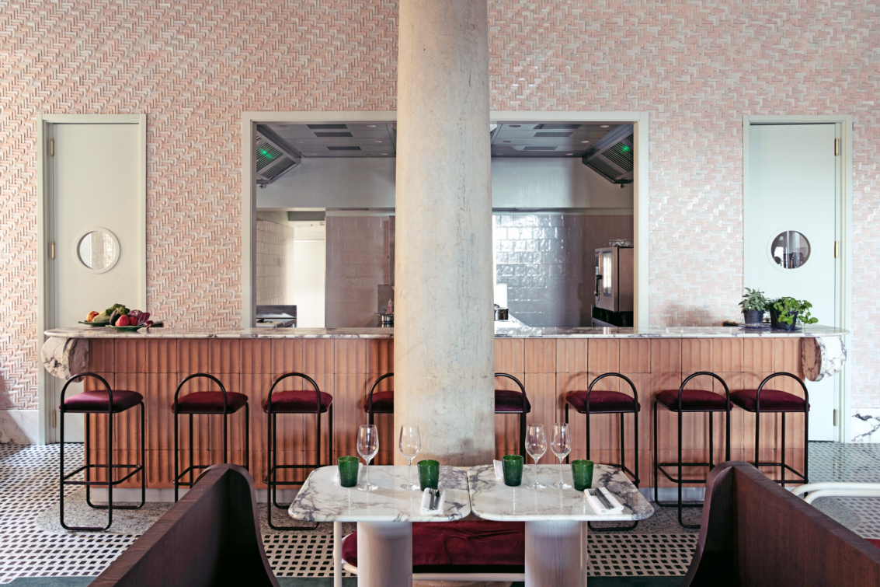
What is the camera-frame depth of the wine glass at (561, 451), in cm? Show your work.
Edge pixels: (561, 423), (560, 489)
Physical span parallel to the image plane ≈ 24.3 cm
Span in the image = √((561 − 560)² + (489 − 423)²) = 66 px
Focal length ≈ 610 px
Distance = focal length × physical span / span in the image = 610 × 24.3 / 66 = 224.6 cm
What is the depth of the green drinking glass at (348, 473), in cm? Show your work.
Edge pixels: (348, 455), (348, 487)
Physical span parallel to the image plane ≈ 11.2 cm
Span in the image = 487 − 455 = 32 px
Distance = focal length × physical span / span in the image = 610 × 11.2 / 32 = 213.5 cm
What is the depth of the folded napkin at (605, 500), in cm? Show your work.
Edge pixels: (584, 490), (621, 513)
Physical span parallel to the image plane ≈ 14.1 cm
Span in the image = √((621 − 584)² + (513 − 490)²) = 44 px
Distance = focal length × physical span / span in the image = 610 × 14.1 / 44 = 195.5 cm
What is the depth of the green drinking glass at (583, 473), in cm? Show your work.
Edge pixels: (582, 459), (582, 491)
Physical span parallel to the image plane ≈ 11.1 cm
Span in the image = 491 − 459 = 32 px
Distance = focal length × physical span / span in the image = 610 × 11.1 / 32 = 211.6 cm
